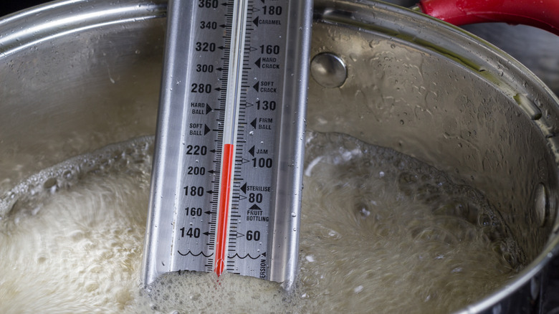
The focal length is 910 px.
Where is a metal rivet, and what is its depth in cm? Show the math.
Location: (541, 204)
Edges: (540, 183), (542, 226)
Apparent span = sqrt((542 - 540)**2 + (226 - 183)**2) = 43 px
Actual span ~ 1.5 cm
Distance = focal length * actual span / apparent span = 910 * 1.5 / 43 = 31.7 cm
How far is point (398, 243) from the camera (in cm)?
34.7
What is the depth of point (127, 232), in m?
0.35
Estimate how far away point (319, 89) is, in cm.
37.5
